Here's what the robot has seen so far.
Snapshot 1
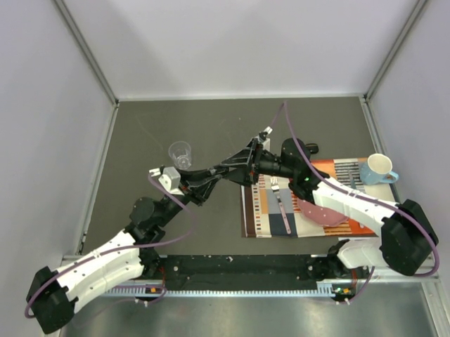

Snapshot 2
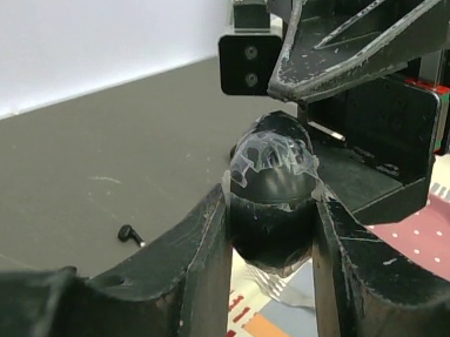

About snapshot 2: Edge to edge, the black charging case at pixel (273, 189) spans 0.021 m.
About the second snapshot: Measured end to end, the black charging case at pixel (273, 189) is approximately 0.048 m.
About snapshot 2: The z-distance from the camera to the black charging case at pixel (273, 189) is 0.115 m.
